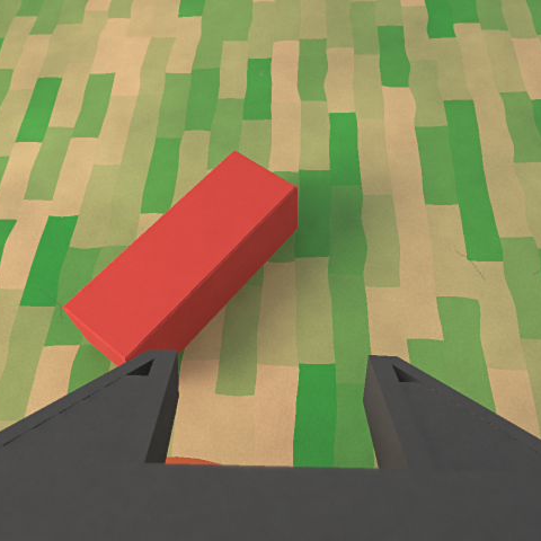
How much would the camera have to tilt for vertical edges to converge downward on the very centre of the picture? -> 31°
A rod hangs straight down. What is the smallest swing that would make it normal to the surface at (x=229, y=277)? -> 90°
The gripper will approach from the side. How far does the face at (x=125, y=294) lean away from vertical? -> 90°
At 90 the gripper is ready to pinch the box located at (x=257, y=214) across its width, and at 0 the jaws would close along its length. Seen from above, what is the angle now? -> 51°
